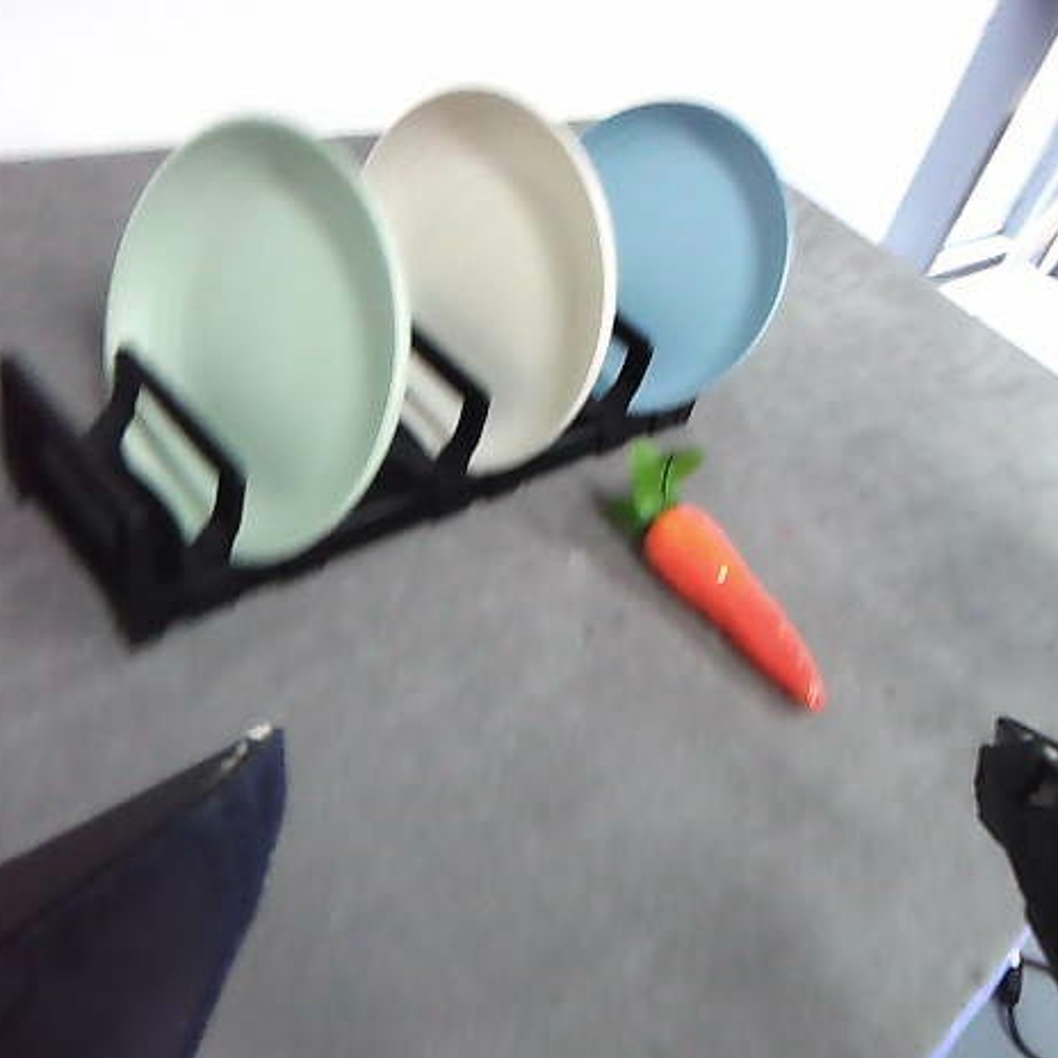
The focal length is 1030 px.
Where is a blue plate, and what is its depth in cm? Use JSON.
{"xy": [696, 192], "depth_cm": 67.6}
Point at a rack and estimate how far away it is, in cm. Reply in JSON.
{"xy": [158, 580], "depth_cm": 47.0}
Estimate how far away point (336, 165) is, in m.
0.460
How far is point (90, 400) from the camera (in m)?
0.572
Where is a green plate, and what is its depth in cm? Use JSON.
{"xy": [254, 279], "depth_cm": 51.0}
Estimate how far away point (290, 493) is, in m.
0.491
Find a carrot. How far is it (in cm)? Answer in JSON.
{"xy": [692, 552], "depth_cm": 57.6}
